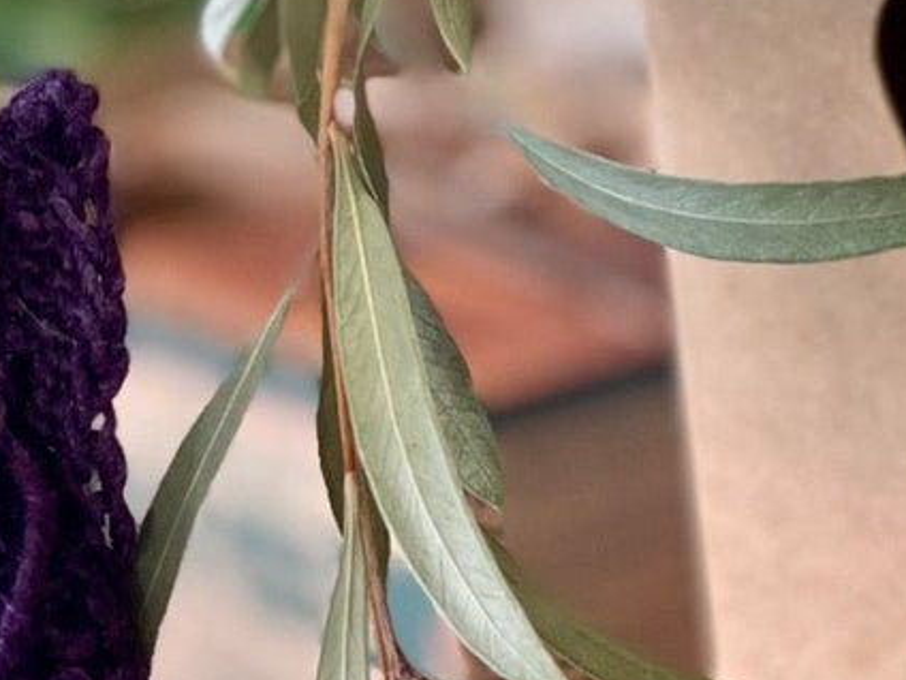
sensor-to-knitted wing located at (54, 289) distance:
34.0 cm
